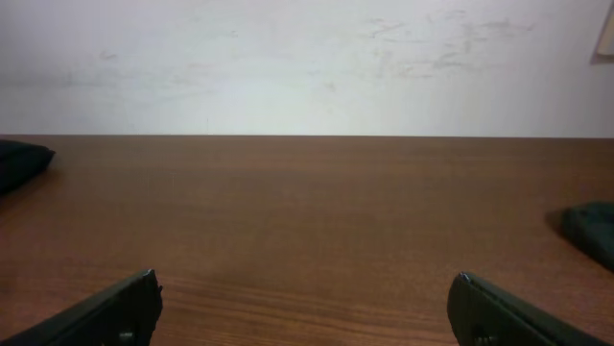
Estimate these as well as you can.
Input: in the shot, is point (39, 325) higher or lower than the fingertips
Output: lower
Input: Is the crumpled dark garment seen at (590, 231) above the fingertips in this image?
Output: yes
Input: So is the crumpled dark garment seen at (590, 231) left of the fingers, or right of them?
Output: right
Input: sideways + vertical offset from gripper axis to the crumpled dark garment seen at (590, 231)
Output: right 29.1 cm and down 11.5 cm
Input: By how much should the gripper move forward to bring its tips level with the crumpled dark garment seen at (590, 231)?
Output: 19.2 cm
